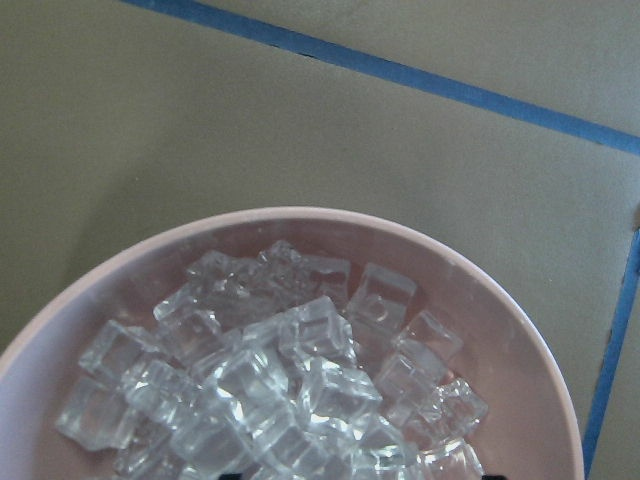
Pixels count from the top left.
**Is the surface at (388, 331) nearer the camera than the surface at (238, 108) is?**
yep

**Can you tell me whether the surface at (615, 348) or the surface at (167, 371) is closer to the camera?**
the surface at (167, 371)

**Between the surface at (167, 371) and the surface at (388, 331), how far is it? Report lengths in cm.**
8.9 cm

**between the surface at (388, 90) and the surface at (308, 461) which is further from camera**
the surface at (388, 90)

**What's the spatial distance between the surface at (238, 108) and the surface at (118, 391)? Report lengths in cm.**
14.0 cm

